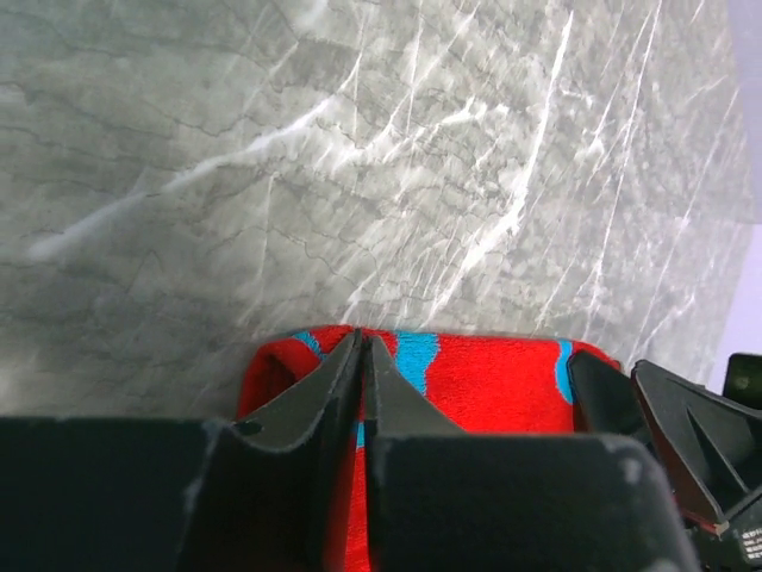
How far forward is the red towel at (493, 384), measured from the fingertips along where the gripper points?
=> It's 23 mm.
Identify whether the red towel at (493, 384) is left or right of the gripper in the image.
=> It's right for the red towel at (493, 384).
